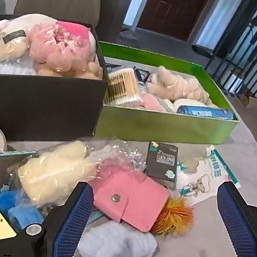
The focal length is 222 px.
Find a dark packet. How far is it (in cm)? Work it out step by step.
Position in the image: (162, 162)
Endpoints: (146, 164), (177, 167)
Apparent size = √((177 - 146)² + (167 - 164)²) = 31 px
True size ≈ 4.5 cm
Depth = focal length · true size / apparent size = 222 · 4.5 / 31 = 32.2 cm
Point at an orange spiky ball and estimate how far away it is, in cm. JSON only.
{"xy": [173, 216], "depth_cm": 26.3}
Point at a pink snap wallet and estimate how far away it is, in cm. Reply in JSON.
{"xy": [130, 200], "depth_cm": 24.3}
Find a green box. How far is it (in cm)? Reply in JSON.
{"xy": [165, 122], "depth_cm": 35.6}
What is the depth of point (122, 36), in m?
2.509
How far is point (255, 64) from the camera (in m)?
2.358
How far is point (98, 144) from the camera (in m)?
0.303
